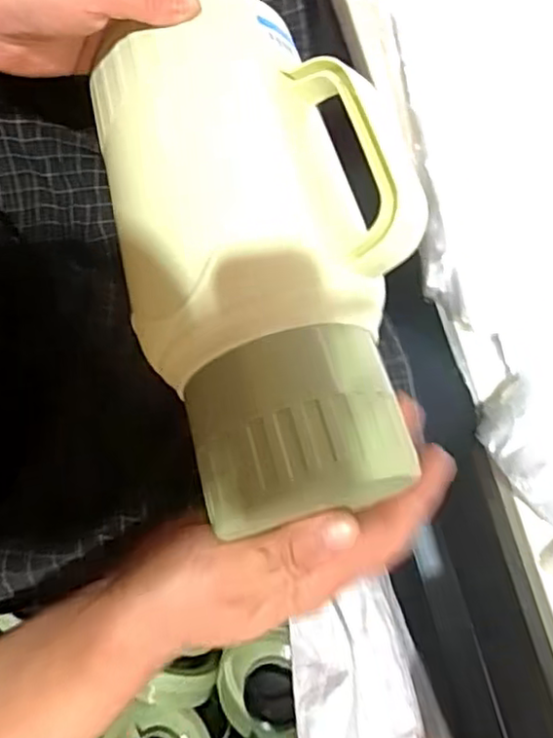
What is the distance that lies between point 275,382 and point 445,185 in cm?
25.5

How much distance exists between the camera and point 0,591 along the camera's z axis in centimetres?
46.0

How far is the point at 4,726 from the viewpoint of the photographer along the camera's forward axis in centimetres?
33.5

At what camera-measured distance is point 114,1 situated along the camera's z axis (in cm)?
27.9

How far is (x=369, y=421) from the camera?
26.9 cm

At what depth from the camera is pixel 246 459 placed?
269 mm

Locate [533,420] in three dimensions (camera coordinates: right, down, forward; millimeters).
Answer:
(166, 22, 444)

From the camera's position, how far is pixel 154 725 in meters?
0.824

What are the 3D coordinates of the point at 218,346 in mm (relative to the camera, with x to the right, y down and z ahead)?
(-25, -15, 275)

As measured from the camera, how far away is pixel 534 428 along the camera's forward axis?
0.441 metres

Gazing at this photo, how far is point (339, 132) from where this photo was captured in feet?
1.065

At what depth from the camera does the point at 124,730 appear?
0.813 metres

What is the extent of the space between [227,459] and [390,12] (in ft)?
1.237

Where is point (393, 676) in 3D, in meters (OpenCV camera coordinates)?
(0.100, 0.244, 0.660)

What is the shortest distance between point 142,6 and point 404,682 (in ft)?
1.977

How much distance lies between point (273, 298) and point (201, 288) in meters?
0.031
